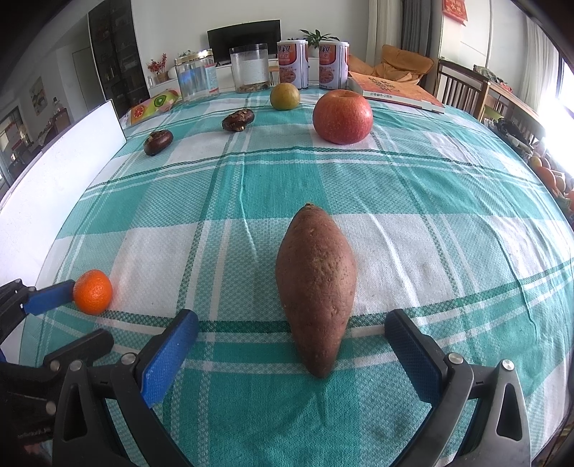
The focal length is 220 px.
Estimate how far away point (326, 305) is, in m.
0.088
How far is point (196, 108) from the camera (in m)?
0.355
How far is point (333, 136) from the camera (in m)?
0.208
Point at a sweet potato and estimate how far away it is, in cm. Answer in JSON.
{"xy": [315, 266], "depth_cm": 9.2}
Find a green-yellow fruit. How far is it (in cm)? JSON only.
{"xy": [286, 98], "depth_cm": 27.9}
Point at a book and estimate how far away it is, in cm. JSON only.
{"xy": [375, 88], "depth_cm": 33.7}
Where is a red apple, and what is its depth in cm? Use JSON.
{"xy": [341, 114], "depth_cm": 18.6}
